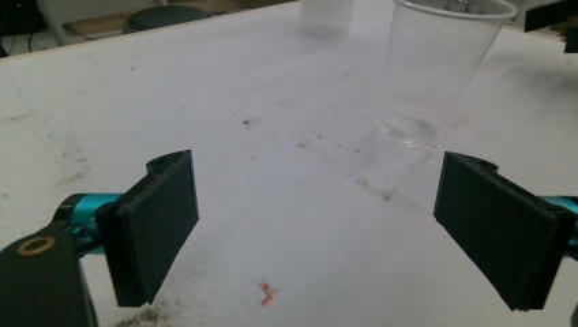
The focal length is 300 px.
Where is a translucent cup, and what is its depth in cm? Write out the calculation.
Position in the image: (326, 14)
Endpoints: (300, 18), (349, 18)
Span in pixels = 349 - 300 = 49 px
Actual span ~ 6.4 cm
Depth = focal length * actual span / span in pixels = 300 * 6.4 / 49 = 39.2 cm
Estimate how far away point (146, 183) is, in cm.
8.0
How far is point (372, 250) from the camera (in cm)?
15.2
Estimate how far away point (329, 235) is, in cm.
15.8
